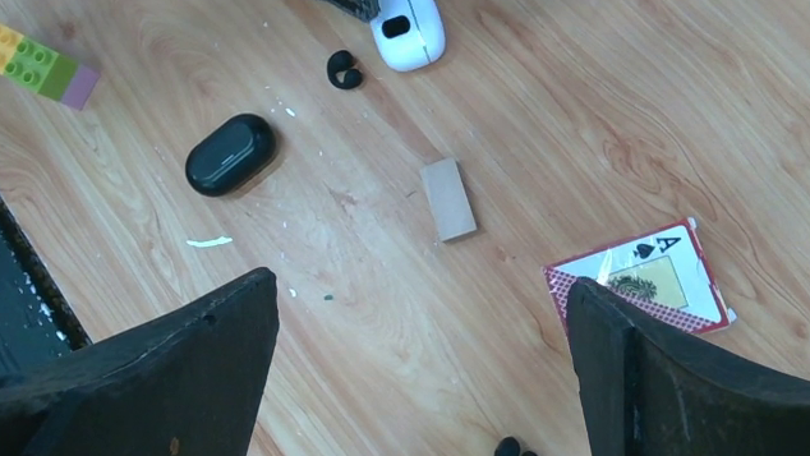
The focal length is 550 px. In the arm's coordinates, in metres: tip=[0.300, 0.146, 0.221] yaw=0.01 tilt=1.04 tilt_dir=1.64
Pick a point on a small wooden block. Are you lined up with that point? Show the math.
Small wooden block: pixel (449, 199)
Going straight down, the gripper lands at: (469, 296)
Offset right in the image ≈ -0.011 m
Offset up in the image ≈ 0.060 m
Image right, in the arm's axes = (cos(yaw), sin(yaw)) = (cos(0.01), sin(0.01)) = (1.000, 0.010)
Image up, in the arm's axes = (-sin(yaw), cos(yaw)) = (-0.010, 1.000)
Move = offset right × image right + offset up × image up = -0.011 × (1.000, 0.010) + 0.060 × (-0.010, 1.000) = (-0.012, 0.060) m
Target = tip + move = (0.300, 0.146) + (-0.012, 0.060) = (0.288, 0.206) m
Distance to move = √((-0.012)² + 0.060²) = 0.061 m
Lined up (within 0.02 m)? 0.061 ≥ 0.02, so no
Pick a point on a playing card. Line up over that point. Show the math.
Playing card: pixel (640, 282)
Going straight down, the gripper lands at: (469, 296)
Offset right in the image ≈ 0.102 m
Offset up in the image ≈ 0.006 m
Image right, in the arm's axes = (cos(yaw), sin(yaw)) = (cos(0.01), sin(0.01)) = (1.000, 0.010)
Image up, in the arm's axes = (-sin(yaw), cos(yaw)) = (-0.010, 1.000)
Move = offset right × image right + offset up × image up = 0.102 × (1.000, 0.010) + 0.006 × (-0.010, 1.000) = (0.102, 0.007) m
Target = tip + move = (0.300, 0.146) + (0.102, 0.007) = (0.402, 0.153) m
Distance to move = √(0.102² + 0.007²) = 0.102 m
Lined up already (within 0.02 m)? 0.102 ≥ 0.02, so no
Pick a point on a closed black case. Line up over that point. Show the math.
Closed black case: pixel (233, 152)
Going straight down, the gripper lands at: (469, 296)
Offset right in the image ≈ -0.154 m
Offset up in the image ≈ 0.095 m
Image right, in the arm's axes = (cos(yaw), sin(yaw)) = (cos(0.01), sin(0.01)) = (1.000, 0.010)
Image up, in the arm's axes = (-sin(yaw), cos(yaw)) = (-0.010, 1.000)
Move = offset right × image right + offset up × image up = -0.154 × (1.000, 0.010) + 0.095 × (-0.010, 1.000) = (-0.155, 0.093) m
Target = tip + move = (0.300, 0.146) + (-0.155, 0.093) = (0.145, 0.239) m
Distance to move = √((-0.155)² + 0.093²) = 0.181 m
Lined up already (within 0.02 m)? 0.181 ≥ 0.02, so no
